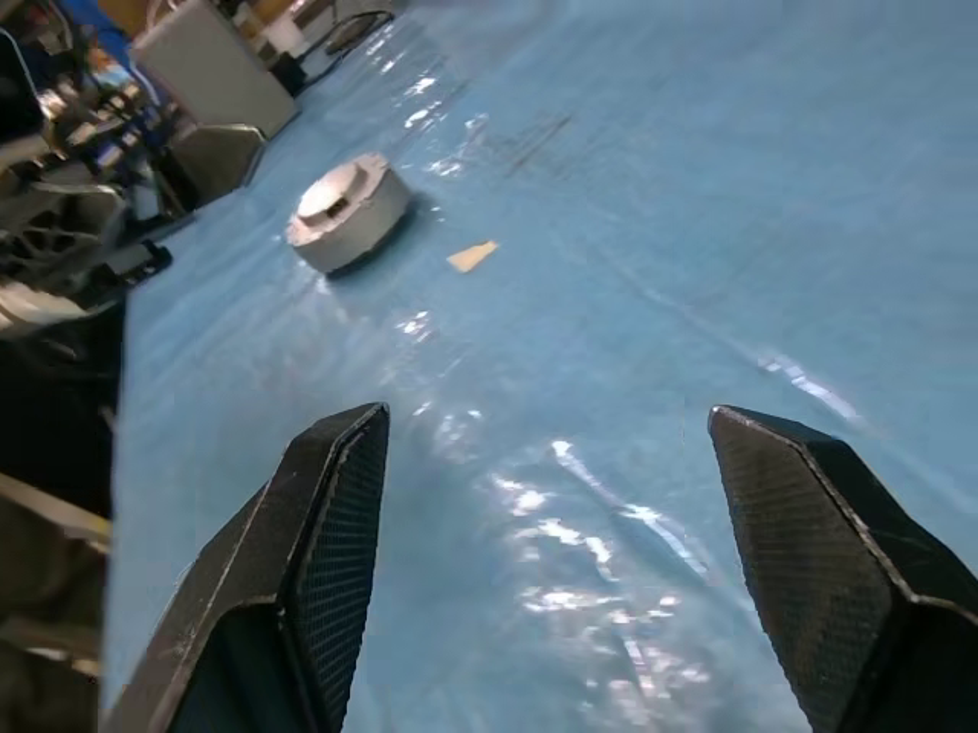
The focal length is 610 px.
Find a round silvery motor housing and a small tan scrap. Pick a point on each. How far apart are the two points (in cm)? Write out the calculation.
Round silvery motor housing: at (347, 213), depth ≈ 37.1 cm
Small tan scrap: at (469, 257), depth ≈ 33.5 cm
Offset in the image plane ≈ 8.3 cm
Depth offset = 37.1 - 33.5 = 3.6 cm
Total distance = √(offset in the image plane² + depth offset²) = √(8.3² + 3.6²) = 9.0 cm
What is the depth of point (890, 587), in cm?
6.0
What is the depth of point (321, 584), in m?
0.069
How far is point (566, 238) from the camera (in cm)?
30.2
